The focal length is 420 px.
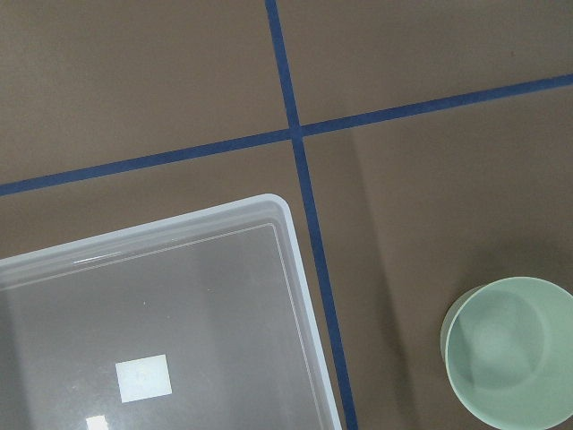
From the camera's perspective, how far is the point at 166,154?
1.228 ft

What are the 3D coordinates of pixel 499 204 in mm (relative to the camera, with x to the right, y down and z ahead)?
(188, -11, 370)

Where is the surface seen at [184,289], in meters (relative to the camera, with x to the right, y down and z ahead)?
(-0.090, 0.064, 0.369)

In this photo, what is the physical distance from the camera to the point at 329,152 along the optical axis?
373 mm

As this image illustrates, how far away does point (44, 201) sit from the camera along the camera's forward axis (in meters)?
0.37

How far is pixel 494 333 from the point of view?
362mm

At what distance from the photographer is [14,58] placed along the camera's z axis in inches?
14.89

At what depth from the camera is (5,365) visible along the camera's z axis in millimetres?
368

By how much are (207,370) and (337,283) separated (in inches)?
5.43

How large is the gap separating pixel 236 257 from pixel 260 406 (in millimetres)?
131

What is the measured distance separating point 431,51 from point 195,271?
0.29 metres

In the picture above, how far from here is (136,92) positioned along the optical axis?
0.38m

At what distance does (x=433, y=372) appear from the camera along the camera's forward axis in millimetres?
365

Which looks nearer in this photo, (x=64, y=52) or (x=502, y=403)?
(x=502, y=403)

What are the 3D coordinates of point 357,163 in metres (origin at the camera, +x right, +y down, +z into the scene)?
(0.063, -0.048, 0.372)

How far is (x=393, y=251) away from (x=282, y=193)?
111mm

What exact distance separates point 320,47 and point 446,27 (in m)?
0.11

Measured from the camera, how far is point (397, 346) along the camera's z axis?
1.201ft

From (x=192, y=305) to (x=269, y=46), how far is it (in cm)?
24.3
